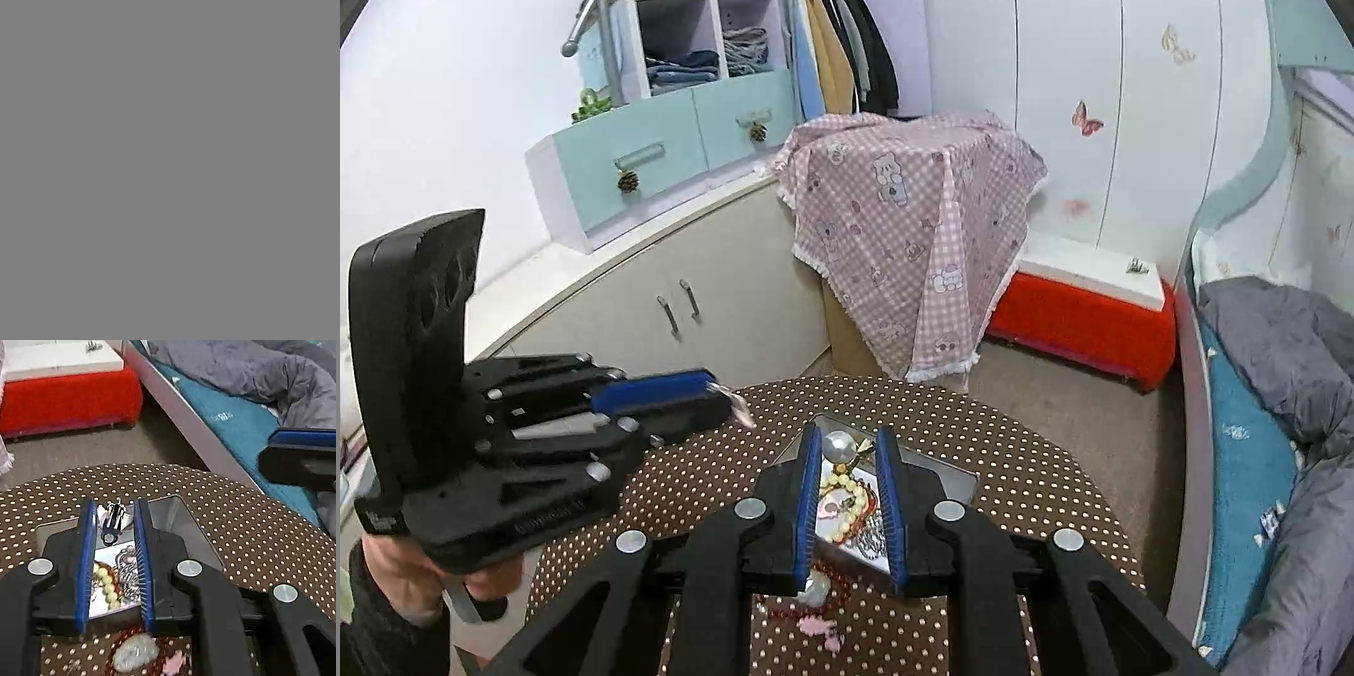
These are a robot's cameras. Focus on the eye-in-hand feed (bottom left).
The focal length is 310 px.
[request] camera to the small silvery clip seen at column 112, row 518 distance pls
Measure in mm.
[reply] 135 mm
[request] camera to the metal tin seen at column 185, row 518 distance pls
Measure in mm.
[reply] 296 mm
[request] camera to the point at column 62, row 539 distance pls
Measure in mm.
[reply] 94 mm
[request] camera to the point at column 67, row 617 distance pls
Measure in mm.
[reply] 70 mm
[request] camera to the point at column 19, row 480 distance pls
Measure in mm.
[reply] 1239 mm
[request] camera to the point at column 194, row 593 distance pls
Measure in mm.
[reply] 80 mm
